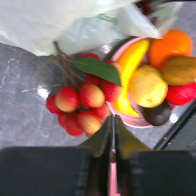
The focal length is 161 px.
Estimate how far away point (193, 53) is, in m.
0.399
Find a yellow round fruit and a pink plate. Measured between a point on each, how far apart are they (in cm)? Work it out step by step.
Yellow round fruit: at (147, 85), depth ≈ 29.4 cm
Pink plate: at (134, 120), depth ≈ 36.6 cm
Difference across the image ≈ 7.5 cm
Depth difference = 36.6 - 29.4 = 7.2 cm
Distance = √(difference across the image² + depth difference²) = √(7.5² + 7.2²) = 10.4 cm
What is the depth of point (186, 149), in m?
0.471
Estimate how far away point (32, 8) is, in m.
0.144
